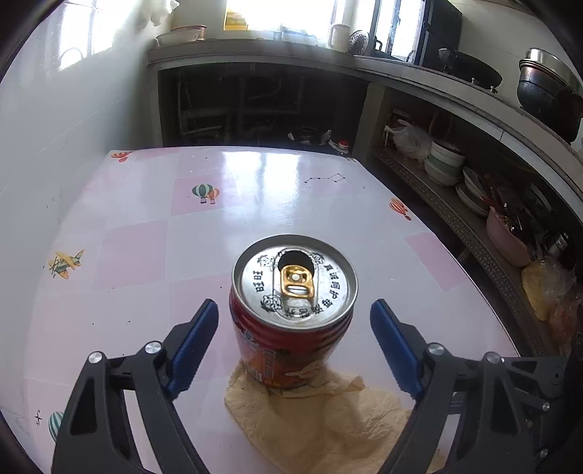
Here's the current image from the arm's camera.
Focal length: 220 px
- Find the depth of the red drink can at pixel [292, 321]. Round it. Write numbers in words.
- nine centimetres
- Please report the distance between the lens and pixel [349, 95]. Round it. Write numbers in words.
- one hundred nine centimetres
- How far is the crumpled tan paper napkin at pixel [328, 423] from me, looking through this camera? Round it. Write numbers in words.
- twelve centimetres
